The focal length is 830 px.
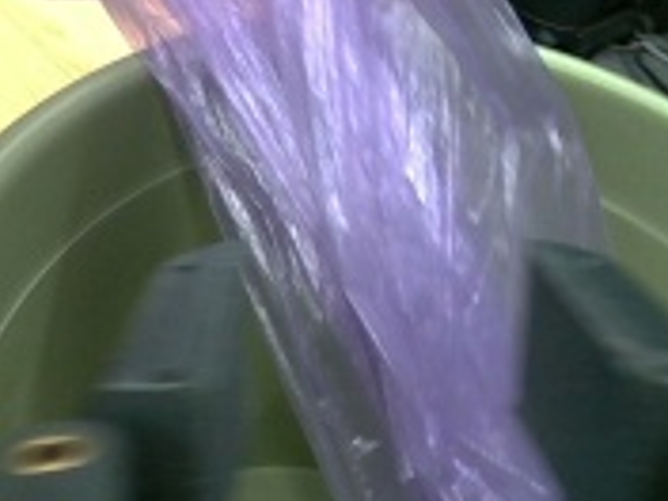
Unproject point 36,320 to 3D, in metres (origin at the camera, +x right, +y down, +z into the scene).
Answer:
(-0.060, 0.014, 0.165)

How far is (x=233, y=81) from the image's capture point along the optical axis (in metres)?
0.136

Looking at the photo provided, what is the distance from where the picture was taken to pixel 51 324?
0.170 meters

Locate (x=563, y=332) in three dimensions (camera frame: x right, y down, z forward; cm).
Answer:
(2.4, 0.9, 8.8)

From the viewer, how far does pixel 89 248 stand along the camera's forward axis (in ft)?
0.577

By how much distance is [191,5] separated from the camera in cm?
13.8

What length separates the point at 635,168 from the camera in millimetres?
216

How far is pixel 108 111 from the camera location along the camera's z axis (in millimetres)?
166

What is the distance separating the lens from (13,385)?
161mm

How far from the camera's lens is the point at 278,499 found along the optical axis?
1.033 ft

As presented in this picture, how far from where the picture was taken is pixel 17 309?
0.519 ft

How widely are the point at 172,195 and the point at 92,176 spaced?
27mm

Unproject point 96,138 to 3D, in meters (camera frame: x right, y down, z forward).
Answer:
(-0.048, -0.023, 0.166)
